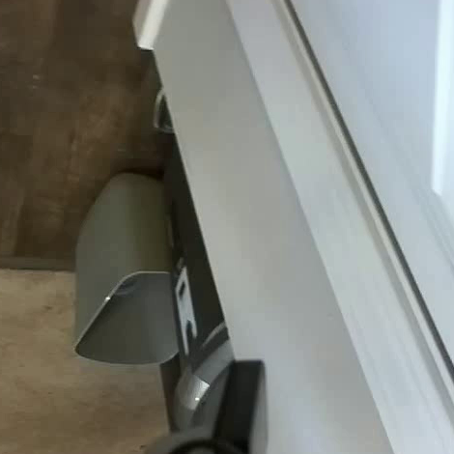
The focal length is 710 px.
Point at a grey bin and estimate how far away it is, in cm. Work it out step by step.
Pixel: (127, 317)
Edge pixels: (126, 174), (126, 363)
Span in the image = 363 - 174 = 189 px
Real span ≈ 35.2 cm
Depth = focal length * real span / span in the image = 710 * 35.2 / 189 = 132.2 cm
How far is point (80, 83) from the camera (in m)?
1.169
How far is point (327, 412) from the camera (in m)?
0.599
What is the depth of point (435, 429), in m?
0.471
